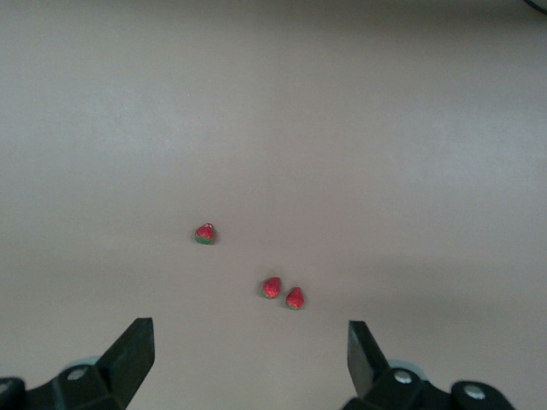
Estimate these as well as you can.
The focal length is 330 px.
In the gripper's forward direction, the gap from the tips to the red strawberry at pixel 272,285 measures forty-two centimetres.
